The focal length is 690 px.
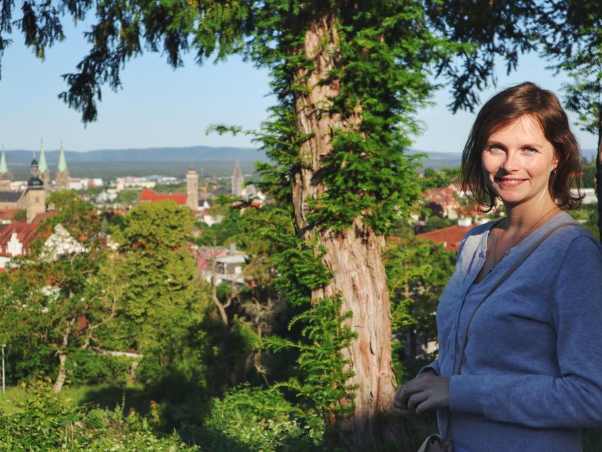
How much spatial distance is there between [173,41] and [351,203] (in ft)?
10.4

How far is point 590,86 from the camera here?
5.55 meters

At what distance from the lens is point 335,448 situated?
443 centimetres

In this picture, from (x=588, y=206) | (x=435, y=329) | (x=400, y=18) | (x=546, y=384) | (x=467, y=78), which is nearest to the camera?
(x=546, y=384)

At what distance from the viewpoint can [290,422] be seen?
814 cm

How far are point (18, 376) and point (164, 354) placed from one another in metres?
5.60

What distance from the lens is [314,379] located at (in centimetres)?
461

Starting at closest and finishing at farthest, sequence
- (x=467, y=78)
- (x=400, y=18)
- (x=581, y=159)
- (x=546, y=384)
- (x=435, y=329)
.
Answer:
(x=546, y=384), (x=581, y=159), (x=400, y=18), (x=467, y=78), (x=435, y=329)

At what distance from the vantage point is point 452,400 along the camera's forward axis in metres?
1.47

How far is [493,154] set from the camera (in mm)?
1536

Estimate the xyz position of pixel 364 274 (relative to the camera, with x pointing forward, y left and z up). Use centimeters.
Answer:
(464, -43, -32)

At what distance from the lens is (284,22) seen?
4774mm

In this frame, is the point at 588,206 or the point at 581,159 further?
the point at 588,206

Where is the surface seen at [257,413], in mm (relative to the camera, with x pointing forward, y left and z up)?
(5592, 349, -1511)

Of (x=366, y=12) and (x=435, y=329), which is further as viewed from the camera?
(x=435, y=329)

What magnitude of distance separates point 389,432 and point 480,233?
10.4 feet

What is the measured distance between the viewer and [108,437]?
678 cm

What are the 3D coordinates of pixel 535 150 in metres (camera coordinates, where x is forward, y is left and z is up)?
(1.49, -0.51, 0.16)

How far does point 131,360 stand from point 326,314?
1020 inches

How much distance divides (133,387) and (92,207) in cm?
764

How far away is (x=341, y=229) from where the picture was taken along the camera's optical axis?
181 inches

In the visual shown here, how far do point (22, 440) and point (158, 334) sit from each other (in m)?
19.9

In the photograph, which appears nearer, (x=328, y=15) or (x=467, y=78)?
(x=328, y=15)
